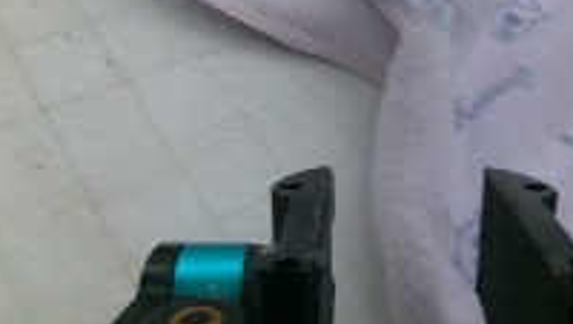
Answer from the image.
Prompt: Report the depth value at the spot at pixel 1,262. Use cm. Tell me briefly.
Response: About 12.7 centimetres.

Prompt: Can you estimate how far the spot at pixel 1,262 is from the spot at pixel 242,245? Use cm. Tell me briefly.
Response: Somewhere around 6.7 centimetres.

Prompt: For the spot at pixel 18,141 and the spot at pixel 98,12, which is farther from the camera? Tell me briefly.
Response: That would be the spot at pixel 98,12.

